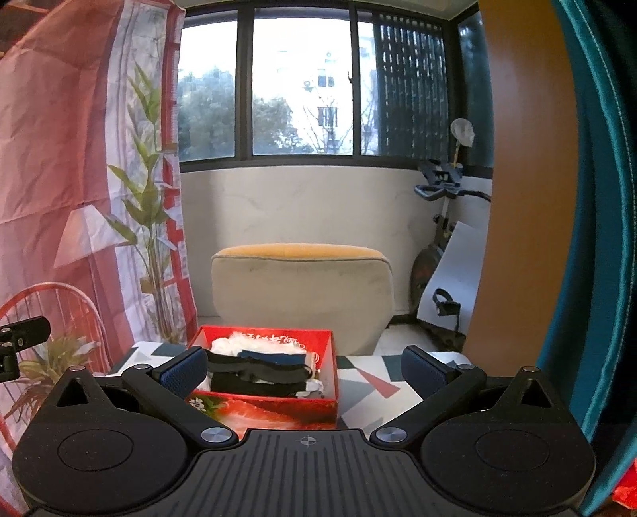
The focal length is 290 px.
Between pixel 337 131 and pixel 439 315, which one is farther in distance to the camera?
pixel 337 131

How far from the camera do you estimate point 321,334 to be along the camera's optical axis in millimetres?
654

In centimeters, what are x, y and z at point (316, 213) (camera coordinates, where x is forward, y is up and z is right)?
(180.8, 40.0, 7.6)

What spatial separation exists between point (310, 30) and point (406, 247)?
1661 mm

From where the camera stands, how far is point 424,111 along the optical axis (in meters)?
1.732

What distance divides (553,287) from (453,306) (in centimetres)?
76.0

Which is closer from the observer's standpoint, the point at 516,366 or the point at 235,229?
the point at 516,366

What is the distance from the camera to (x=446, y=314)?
1.148 meters

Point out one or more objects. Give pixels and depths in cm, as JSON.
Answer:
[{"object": "red printed backdrop", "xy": [71, 159], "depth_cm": 48.5}, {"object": "exercise bike", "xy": [442, 191], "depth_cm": 115.5}, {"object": "geometric-patterned cloth", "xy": [360, 391], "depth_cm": 63.8}, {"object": "red cardboard box", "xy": [330, 357], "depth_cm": 58.2}]

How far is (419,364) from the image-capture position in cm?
11.0

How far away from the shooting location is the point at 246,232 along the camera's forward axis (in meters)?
1.833

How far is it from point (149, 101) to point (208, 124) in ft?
3.616

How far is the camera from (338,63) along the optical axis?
1.597 metres

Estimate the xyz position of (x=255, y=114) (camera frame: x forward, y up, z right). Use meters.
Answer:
(1.708, 1.062, -0.315)

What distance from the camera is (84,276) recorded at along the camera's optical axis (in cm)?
57.6

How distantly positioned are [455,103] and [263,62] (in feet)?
4.458

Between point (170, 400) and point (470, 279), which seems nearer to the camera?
point (170, 400)

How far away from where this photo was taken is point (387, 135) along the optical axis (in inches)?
70.55
